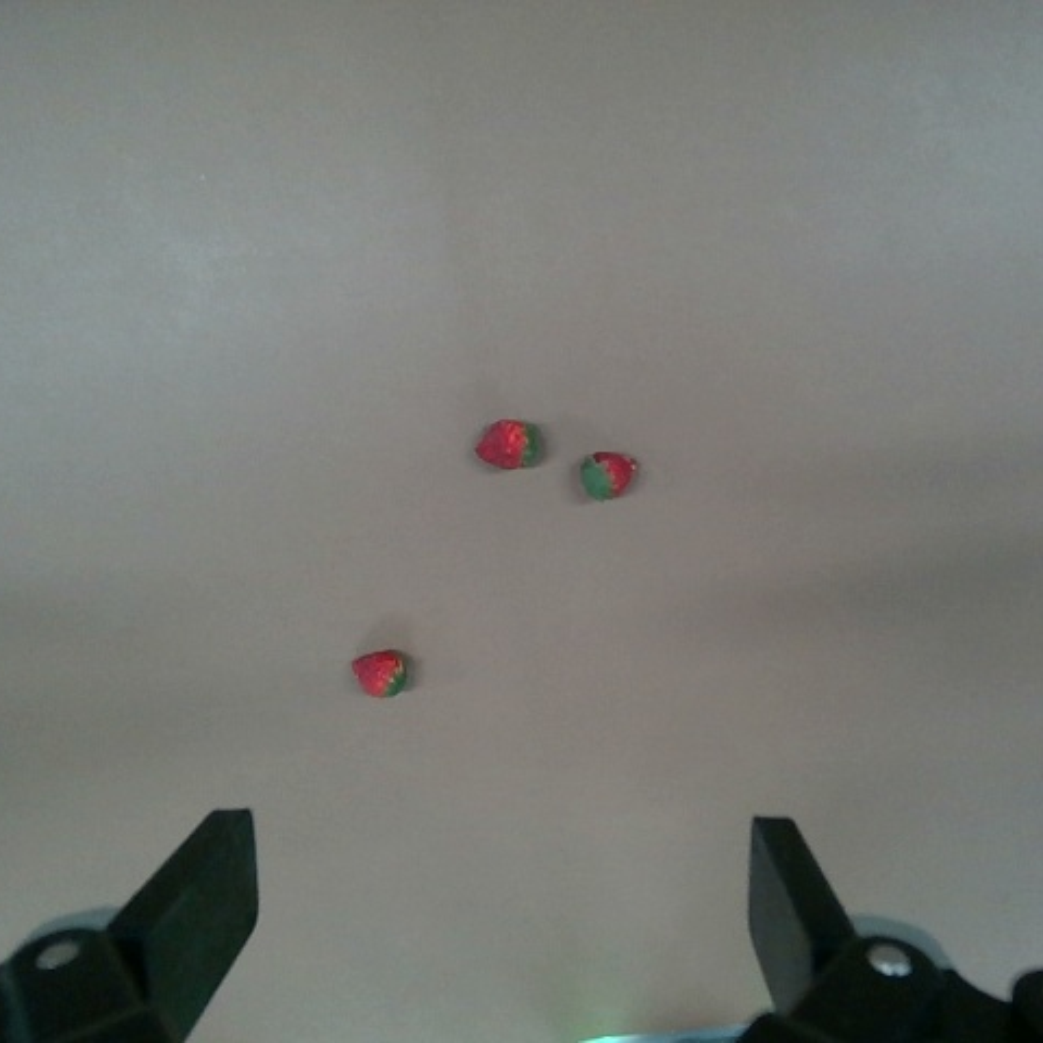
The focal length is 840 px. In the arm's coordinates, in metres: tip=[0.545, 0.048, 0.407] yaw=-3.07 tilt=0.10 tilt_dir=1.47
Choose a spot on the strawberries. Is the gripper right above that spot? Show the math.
Strawberries: pixel (511, 444)
Spot straight below the gripper: (553, 484)
Error right in the image: about -0.025 m
Error up in the image: about 0.031 m
Image right, in the arm's axes = (cos(yaw), sin(yaw)) = (cos(-3.07), sin(-3.07)) = (-0.997, -0.072)
Image up, in the arm's axes = (-sin(yaw), cos(yaw)) = (0.072, -0.997)
Move = error right * image right + error up * image up = -0.025 * (-0.997, -0.072) + 0.031 * (0.072, -0.997) = (0.027, -0.029) m
Goal = tip + move = (0.545, 0.048) + (0.027, -0.029) = (0.572, 0.019) m
Distance to move = sqrt(0.027^2 + (-0.029)^2) = 0.040 m
Lined up (within 0.02 m)? 0.040 >= 0.02, so no
